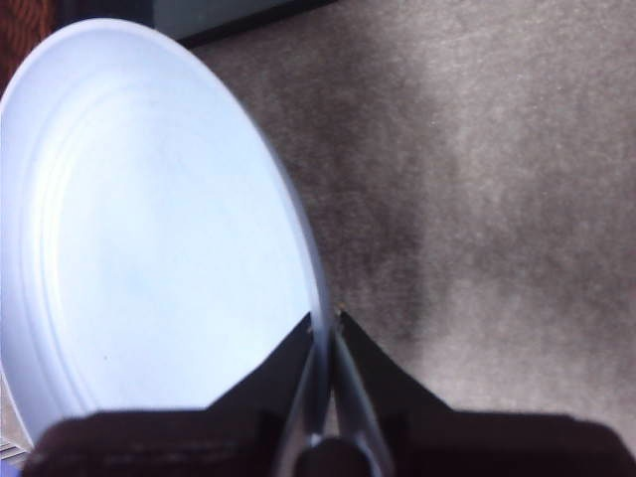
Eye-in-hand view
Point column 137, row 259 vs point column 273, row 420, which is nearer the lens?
point column 273, row 420
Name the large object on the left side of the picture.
It is a round, pale, bluish-white plate.
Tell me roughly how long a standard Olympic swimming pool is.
A standard Olympic swimming pool is 50 metres long.
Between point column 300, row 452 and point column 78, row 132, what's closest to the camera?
point column 300, row 452
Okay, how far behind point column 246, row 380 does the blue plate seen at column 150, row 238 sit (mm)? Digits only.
97
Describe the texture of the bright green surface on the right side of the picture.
The surface on the right isn't bright green; it is brownish-grey, with a mottled, slightly fuzzy look.
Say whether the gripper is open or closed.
The gripper is closed, with its fingertips pinched around the edge of something.
